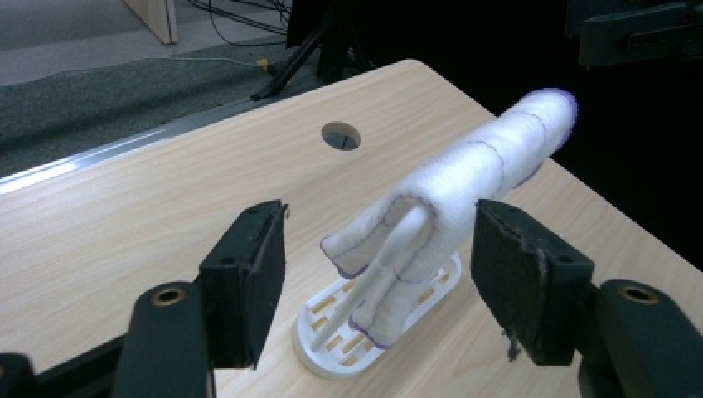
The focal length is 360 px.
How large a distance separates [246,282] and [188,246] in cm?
25.8

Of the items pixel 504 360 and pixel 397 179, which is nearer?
pixel 504 360

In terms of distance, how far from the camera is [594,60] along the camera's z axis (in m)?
0.186

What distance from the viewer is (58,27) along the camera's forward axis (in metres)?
1.353

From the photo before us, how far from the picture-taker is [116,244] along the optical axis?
0.284 metres

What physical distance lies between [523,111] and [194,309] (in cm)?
16.8

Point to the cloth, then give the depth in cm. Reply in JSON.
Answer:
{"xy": [463, 169], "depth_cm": 13.3}

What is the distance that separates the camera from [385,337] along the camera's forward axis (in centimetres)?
20.9

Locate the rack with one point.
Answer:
[332,352]

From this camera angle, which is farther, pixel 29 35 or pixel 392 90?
pixel 29 35

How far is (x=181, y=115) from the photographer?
1.241 m

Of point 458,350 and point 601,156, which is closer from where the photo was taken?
point 458,350

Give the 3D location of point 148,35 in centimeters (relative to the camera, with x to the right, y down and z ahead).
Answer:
(-83.0, -66.9, 145.9)

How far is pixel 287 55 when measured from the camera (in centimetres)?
161.8

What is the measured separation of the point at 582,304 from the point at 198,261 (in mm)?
283

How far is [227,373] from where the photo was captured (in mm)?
249

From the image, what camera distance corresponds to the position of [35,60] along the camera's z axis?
1.216m

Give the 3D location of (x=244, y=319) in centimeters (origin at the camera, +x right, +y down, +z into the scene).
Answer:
(-2.1, 2.3, 6.9)

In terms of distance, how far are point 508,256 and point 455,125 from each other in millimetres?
456
